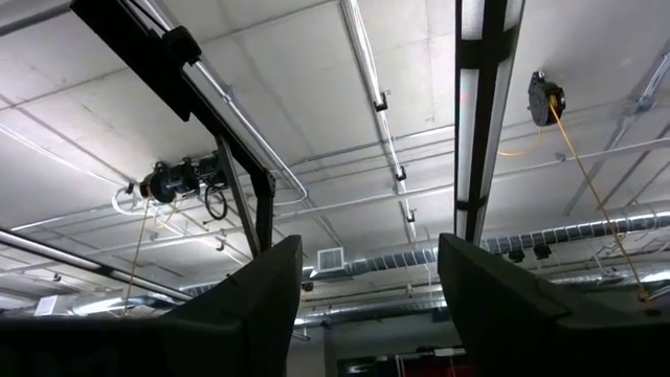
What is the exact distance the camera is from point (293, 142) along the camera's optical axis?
8.585 ft

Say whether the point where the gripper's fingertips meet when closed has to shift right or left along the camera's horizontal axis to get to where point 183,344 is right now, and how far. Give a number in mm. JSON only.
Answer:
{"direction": "left", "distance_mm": 29}

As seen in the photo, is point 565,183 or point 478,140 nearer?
point 478,140

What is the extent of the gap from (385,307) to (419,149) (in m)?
3.33

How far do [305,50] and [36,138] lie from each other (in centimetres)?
201.3

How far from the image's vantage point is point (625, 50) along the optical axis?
7.006 feet

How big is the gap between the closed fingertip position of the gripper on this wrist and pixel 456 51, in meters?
1.26

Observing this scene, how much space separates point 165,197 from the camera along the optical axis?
9.103 ft

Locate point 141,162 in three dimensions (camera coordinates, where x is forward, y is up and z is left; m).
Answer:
(2.665, 0.216, 1.546)

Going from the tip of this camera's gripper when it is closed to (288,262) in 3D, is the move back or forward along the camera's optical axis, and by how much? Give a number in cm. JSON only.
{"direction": "back", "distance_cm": 2.5}

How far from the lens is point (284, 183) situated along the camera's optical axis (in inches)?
120.31

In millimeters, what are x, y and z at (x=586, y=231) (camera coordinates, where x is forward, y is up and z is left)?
(3898, -488, -2911)

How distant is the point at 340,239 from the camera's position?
12.974 ft

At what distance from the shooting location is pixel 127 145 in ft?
8.16

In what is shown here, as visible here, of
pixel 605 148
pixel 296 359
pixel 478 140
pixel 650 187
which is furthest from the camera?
pixel 296 359

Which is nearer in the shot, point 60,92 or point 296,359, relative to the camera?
point 60,92

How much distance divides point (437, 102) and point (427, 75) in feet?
0.82

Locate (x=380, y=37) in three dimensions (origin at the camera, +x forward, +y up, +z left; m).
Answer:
(1.911, 0.867, -0.248)

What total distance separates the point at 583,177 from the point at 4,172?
5.01 metres

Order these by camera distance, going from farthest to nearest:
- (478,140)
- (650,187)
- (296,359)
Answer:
(296,359) → (650,187) → (478,140)

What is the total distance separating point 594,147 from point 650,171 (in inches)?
36.50

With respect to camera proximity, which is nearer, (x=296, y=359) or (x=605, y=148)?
(x=605, y=148)

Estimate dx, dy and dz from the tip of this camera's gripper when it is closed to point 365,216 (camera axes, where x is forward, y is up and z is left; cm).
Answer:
(345.8, -25.7, -29.6)

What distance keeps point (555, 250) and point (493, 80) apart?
13.524ft

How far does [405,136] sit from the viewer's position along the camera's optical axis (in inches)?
102.90

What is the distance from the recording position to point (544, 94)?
2.14 meters

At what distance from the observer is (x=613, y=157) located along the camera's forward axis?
3.06 meters
